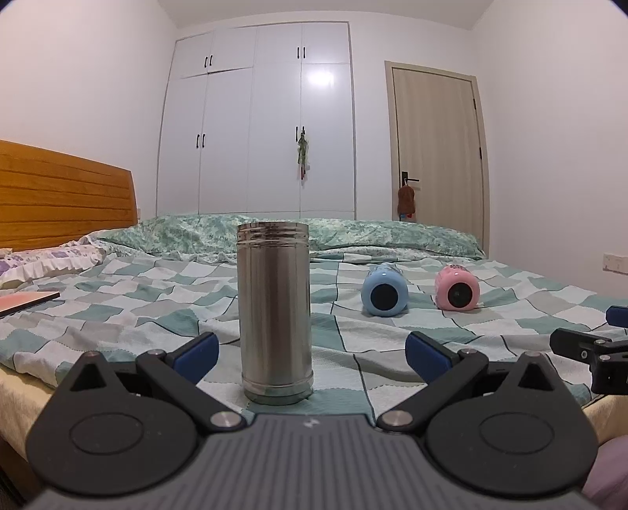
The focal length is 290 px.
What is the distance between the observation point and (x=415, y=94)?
2.134 m

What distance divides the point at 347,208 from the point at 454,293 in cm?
186.3

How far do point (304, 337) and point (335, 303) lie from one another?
300 mm

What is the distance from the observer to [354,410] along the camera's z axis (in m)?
0.208

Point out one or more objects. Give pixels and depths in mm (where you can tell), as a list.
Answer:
- pink cup (457, 288): 461 mm
- flat pink book (24, 303)
- blue cup (384, 289): 468 mm
- wooden headboard (59, 204)
- rolled quilt (353, 234): 1129 mm
- steel cup (275, 312): 221 mm

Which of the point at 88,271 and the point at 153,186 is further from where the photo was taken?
the point at 153,186

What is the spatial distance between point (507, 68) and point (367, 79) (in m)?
1.251

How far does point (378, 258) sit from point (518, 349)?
0.759 meters

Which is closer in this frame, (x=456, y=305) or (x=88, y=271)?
(x=456, y=305)

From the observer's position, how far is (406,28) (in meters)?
2.041

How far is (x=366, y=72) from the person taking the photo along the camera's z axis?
2.120 meters

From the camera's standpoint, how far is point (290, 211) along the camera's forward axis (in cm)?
227.5

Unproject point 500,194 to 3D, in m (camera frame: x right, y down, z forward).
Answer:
(1.593, -0.576, 2.076)

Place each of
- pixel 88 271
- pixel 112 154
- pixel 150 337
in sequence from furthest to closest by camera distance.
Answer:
pixel 112 154 → pixel 88 271 → pixel 150 337

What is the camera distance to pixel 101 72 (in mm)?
1280

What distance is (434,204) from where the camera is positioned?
2.247 m

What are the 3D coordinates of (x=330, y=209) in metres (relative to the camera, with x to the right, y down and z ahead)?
(0.141, -0.413, 2.268)

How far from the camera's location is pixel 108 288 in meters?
0.591
